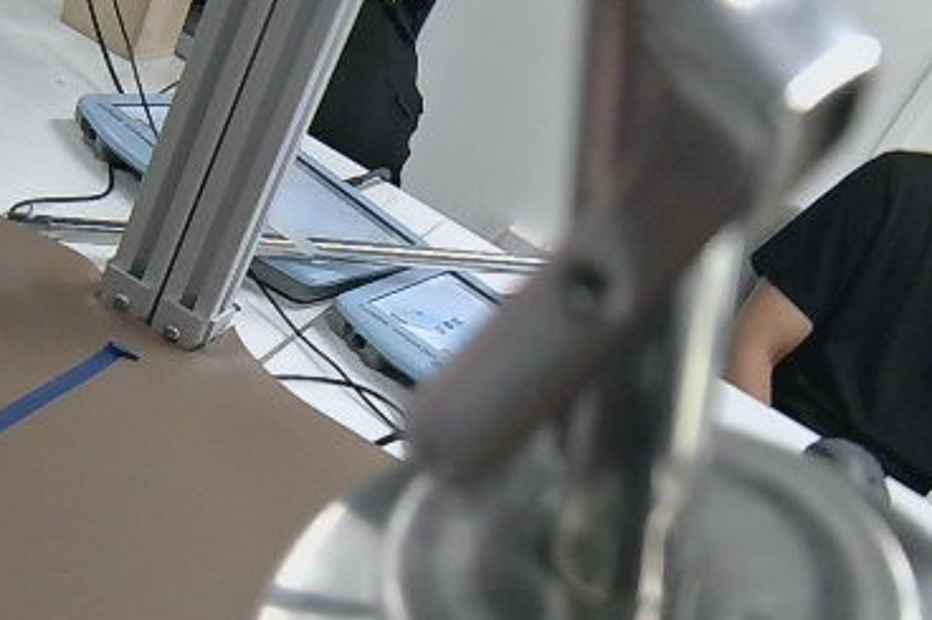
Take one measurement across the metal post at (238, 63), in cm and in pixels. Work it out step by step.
Physical size: about 6.6 cm
Endpoints: (193, 43), (320, 99)
Apparent size = sqrt((320 - 193)^2 + (99 - 43)^2) = 139 px
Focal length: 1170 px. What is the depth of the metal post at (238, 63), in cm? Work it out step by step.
Depth = focal length * physical size / apparent size = 1170 * 6.6 / 139 = 55.6 cm
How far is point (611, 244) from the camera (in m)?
0.122
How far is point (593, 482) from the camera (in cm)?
14.2
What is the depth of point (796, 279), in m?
1.511
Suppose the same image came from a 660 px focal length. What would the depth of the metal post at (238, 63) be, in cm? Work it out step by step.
Depth = focal length * physical size / apparent size = 660 * 6.6 / 139 = 31.3 cm
